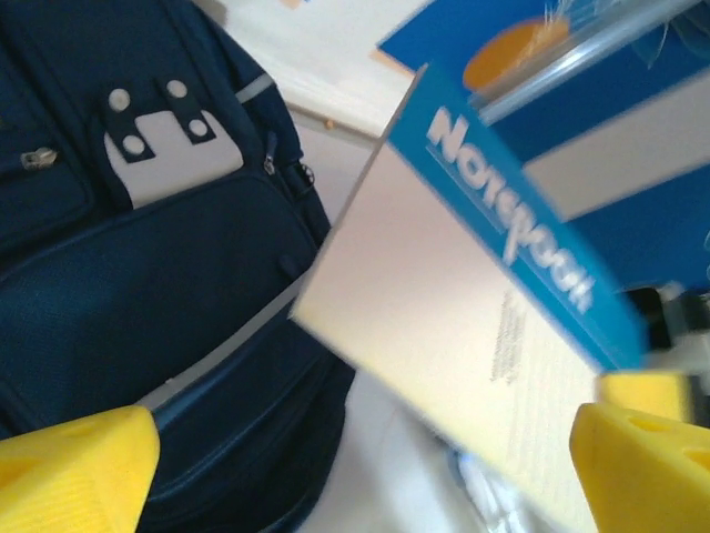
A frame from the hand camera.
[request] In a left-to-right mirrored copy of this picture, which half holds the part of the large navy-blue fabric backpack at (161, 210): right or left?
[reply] Right
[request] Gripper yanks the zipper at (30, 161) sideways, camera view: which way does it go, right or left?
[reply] Right
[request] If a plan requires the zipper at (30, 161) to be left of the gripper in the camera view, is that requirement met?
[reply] Yes
